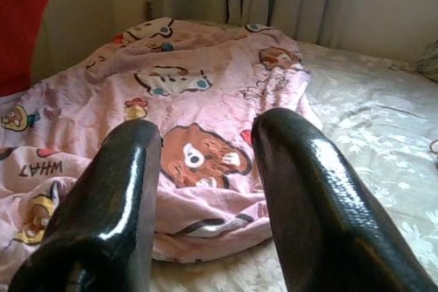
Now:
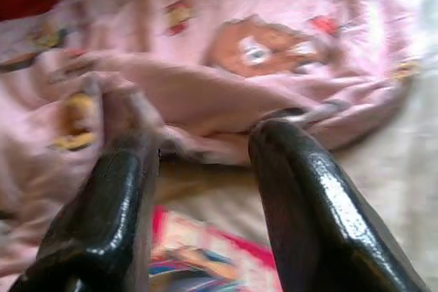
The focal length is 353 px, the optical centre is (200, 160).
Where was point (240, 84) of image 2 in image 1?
[172, 197]
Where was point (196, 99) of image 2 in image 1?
hidden
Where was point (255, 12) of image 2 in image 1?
[198, 120]
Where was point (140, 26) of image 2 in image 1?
[101, 121]
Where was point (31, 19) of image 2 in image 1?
[4, 100]
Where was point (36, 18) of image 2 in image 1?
[8, 100]
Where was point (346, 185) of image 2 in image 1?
on the gripper
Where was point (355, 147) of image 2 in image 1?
[258, 250]
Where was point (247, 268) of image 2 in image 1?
out of view
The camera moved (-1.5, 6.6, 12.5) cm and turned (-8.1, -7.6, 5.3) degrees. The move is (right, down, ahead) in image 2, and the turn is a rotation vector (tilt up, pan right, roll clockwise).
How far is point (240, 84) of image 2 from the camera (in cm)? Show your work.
Match in image 1: (172, 197)
Lens distortion: small
Without the rotation = (172, 197) rotated by (8.1, 7.6, -5.3) degrees = (220, 147)
Parallax in y = 147 - 84 = 63 px
Pixels from centre = 147 - 160 = -13 px
Depth = (focal length · move down - pixels from centre · move ahead) / parallax = (353 · 6.6 - (-13) · 12.5) / 63 = (2329.8 - (-162.5)) / 63 = 2492.3 / 63 = 39.6 cm
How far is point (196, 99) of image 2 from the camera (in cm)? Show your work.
Match in image 1: hidden, so can't triangulate
Depth ≈ 39.8 cm
